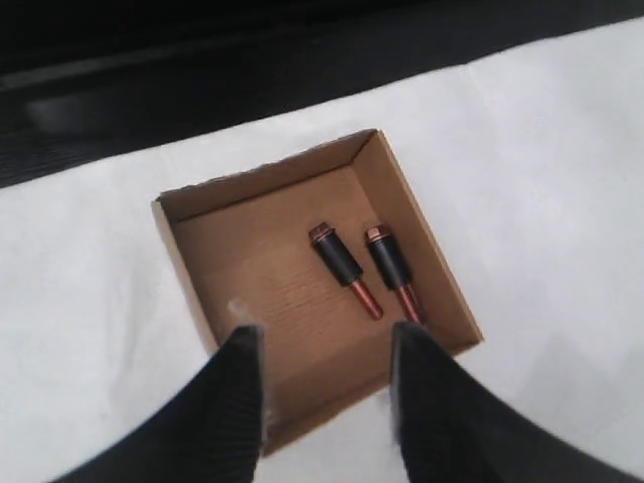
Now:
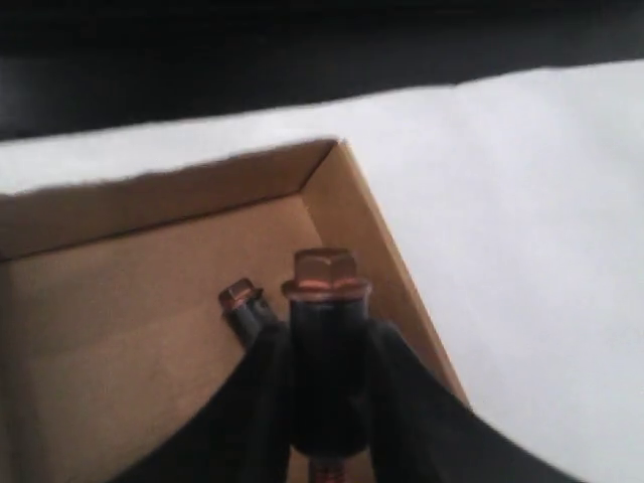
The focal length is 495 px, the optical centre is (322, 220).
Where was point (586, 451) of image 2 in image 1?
[534, 302]
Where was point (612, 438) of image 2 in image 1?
[552, 295]
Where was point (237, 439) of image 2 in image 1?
on the gripper
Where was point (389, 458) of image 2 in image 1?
on the gripper
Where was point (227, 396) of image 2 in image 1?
on the gripper
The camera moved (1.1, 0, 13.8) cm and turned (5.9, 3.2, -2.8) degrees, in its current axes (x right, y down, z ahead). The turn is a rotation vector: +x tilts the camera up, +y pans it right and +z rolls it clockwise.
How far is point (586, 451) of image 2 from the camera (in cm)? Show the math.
Match in image 1: (534, 302)
Lens distortion: small
With the camera's turn undone = (534, 302) rotated by (-5.9, -3.2, 2.8) degrees = (501, 363)
Disparity in y = 363 - 451 = -88 px
Pixels from centre = 363 - 220 = 143 px
Depth = (focal length * move down - pixels from centre * move ahead) / disparity = (495 * 0 - 143 * 13.8) / (-88) = (0 - 1973.4) / (-88) = -1973.4 / (-88) = 22.4 cm
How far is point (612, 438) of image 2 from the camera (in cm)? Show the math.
Match in image 1: (552, 295)
Lens distortion: small
With the camera's turn undone = (552, 295) rotated by (-5.9, -3.2, 2.8) degrees = (519, 356)
Disparity in x = 519 - 612 = -93 px
Pixels from centre = 519 - 322 = 197 px
Depth = (focal length * move right - pixels from centre * move ahead) / disparity = (495 * 1.1 - 197 * 13.8) / (-93) = (544.5 - 2718.6) / (-93) = -2174.1 / (-93) = 23.4 cm
